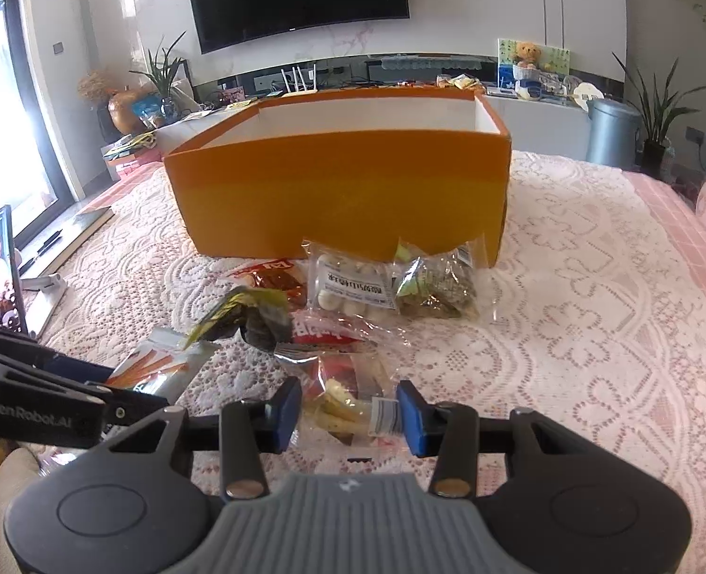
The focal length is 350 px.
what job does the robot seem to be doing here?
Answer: it seems to be picking up small packets from the lace cloth, probably to put them in the box.
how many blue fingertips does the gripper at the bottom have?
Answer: two blue fingertips
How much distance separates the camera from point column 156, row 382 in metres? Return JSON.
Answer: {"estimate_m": 0.170}
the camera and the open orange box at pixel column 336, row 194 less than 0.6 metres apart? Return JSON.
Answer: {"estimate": true}
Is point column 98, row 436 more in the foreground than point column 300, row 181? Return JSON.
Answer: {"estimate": true}
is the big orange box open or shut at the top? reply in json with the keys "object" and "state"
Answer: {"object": "orange box", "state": "open"}
